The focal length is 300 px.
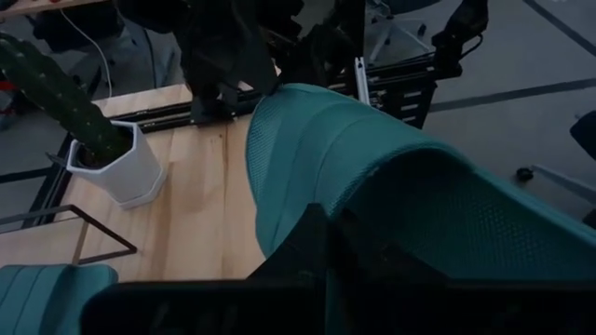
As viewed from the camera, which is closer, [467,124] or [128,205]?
[128,205]

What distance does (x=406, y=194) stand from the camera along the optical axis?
14.7cm

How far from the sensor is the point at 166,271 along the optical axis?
1.847 feet

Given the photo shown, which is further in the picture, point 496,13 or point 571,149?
point 496,13

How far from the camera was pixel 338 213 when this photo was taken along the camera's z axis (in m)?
0.095

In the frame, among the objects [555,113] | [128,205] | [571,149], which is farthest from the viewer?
[555,113]

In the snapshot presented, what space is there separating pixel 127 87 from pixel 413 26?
2413 millimetres

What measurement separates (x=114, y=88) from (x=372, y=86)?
8.020ft

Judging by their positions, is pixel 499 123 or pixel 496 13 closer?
pixel 499 123

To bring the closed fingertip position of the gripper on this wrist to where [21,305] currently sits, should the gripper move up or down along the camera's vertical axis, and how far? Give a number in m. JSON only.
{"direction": "down", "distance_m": 0.135}

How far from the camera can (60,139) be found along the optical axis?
2.196 metres

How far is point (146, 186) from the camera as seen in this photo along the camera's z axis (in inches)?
25.23

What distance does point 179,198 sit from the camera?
0.659 m

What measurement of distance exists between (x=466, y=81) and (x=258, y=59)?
2.383m

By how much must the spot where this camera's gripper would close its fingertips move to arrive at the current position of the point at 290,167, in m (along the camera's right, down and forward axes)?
(-0.015, -0.020, 0.033)

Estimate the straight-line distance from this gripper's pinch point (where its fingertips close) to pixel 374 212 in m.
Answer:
0.054

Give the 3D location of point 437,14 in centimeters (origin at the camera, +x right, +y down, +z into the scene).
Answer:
(118.3, -134.7, 257.6)

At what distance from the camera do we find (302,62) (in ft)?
0.781

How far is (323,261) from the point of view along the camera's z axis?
0.219 ft

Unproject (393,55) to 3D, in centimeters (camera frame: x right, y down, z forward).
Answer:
(71.9, -88.8, 231.3)

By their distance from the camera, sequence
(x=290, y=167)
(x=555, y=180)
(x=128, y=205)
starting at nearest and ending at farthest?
(x=290, y=167) < (x=128, y=205) < (x=555, y=180)

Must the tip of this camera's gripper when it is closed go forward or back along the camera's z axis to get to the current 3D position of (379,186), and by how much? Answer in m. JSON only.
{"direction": "forward", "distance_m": 0.043}

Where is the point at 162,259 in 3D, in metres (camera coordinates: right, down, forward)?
(-0.265, 0.171, 0.578)

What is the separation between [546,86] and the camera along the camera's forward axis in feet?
6.650

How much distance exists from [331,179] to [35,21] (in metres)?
3.031

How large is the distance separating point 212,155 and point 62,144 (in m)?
2.081

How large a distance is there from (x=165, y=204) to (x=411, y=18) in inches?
106.10
